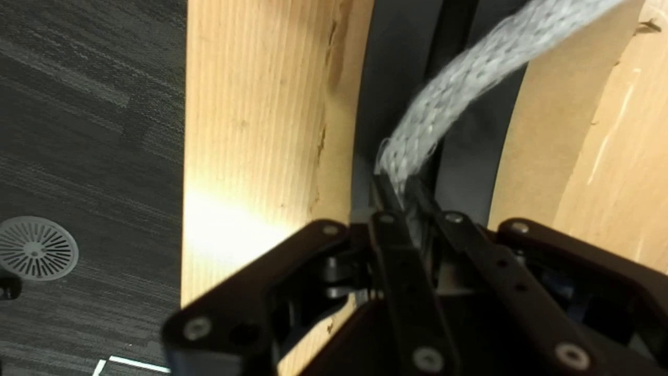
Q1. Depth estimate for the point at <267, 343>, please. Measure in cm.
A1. 8.6 cm

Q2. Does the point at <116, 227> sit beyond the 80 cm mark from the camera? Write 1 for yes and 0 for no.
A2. 1

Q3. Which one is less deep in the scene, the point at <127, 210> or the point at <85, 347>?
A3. the point at <127, 210>

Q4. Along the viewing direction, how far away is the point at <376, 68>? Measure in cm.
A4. 16.9 cm

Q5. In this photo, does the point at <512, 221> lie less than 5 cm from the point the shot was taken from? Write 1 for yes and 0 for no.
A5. 0

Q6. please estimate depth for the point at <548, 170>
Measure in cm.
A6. 19.1 cm

